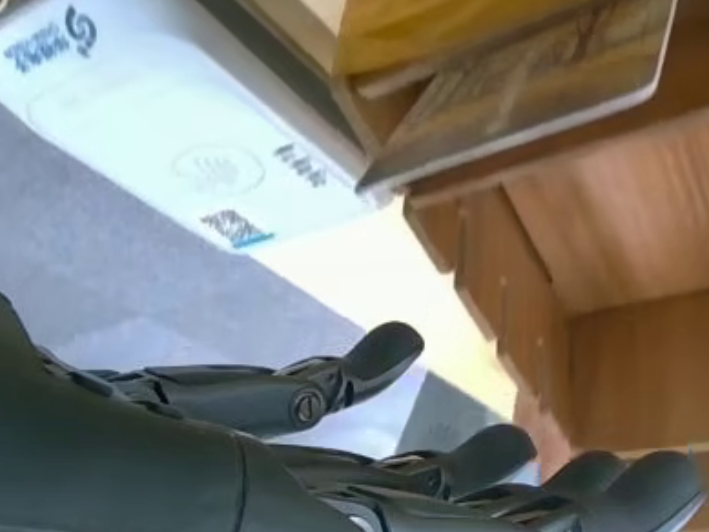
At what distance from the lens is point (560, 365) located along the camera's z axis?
26.2cm

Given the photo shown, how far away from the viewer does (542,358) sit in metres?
0.25

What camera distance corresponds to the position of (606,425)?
9.72 inches

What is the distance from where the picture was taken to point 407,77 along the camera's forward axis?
186mm

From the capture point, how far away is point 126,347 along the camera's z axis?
1851mm

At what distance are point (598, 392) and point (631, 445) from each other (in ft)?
0.08

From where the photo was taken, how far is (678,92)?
16.6cm

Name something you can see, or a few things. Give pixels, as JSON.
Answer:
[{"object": "printed card", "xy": [545, 77]}, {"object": "white card reader", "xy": [154, 115]}]

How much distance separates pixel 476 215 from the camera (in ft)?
0.77

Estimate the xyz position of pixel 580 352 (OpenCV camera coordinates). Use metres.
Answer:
(0.080, 0.031, 0.268)

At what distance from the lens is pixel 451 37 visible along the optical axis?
0.574 ft

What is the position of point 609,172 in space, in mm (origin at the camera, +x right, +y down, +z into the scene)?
(79, -29, 235)
